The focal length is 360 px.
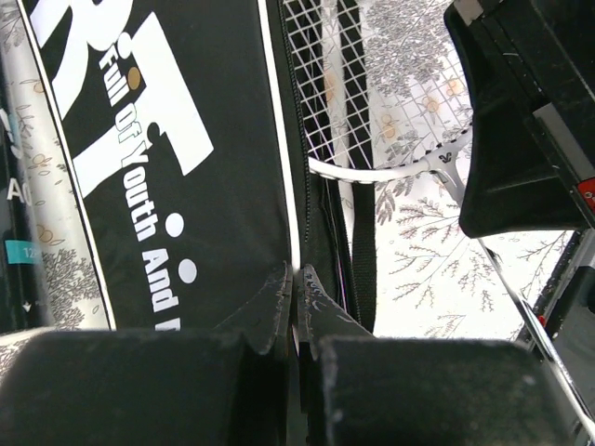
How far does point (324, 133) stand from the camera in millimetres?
285

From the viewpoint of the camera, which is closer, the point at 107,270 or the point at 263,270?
the point at 263,270

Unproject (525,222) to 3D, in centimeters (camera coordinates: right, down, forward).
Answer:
(10.4, -0.2, 16.5)

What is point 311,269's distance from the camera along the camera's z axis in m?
0.137

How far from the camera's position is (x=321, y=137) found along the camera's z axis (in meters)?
0.283

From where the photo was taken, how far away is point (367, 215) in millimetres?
277

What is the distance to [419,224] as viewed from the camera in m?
0.282

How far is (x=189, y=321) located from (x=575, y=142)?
6.57 inches

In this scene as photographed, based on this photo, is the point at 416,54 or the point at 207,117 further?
the point at 416,54

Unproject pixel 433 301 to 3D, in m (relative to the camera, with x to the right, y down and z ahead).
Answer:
(0.102, 0.057, 0.272)

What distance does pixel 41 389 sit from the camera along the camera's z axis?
31 millimetres

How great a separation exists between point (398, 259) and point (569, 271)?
0.504 feet

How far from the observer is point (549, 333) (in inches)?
11.12

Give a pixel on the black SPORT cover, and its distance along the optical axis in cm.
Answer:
[186, 158], 15.9 cm

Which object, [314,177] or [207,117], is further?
[314,177]

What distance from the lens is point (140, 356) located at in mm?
33

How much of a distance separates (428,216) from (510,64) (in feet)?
0.565

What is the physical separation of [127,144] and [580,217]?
0.204 metres
